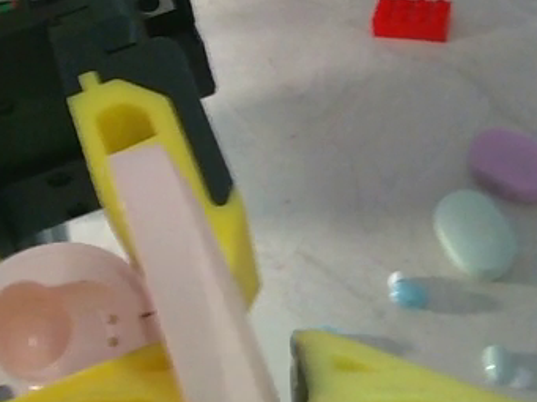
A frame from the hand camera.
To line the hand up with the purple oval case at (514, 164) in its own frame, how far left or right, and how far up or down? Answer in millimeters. Right by 177 mm / down by 133 mm.
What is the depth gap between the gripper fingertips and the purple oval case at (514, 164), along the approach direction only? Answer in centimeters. 29.5 cm.
